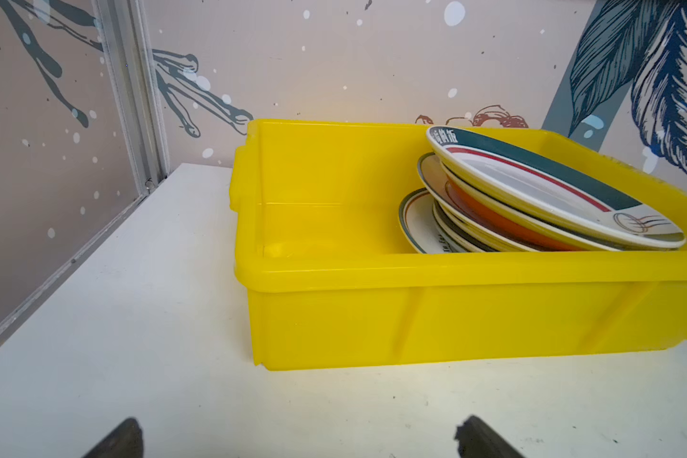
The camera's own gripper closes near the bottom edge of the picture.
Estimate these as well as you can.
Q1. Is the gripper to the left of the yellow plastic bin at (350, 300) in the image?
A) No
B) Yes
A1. B

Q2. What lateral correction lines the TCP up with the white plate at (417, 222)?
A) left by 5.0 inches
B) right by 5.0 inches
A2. B

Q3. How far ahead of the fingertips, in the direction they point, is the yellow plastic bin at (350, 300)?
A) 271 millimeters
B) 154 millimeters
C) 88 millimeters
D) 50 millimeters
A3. C

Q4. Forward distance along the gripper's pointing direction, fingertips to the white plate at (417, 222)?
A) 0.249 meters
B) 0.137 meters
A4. A

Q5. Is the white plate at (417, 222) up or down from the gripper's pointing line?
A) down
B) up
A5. A

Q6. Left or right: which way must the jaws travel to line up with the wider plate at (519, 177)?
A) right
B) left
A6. A

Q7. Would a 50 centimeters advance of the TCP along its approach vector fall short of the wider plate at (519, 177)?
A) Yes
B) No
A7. B

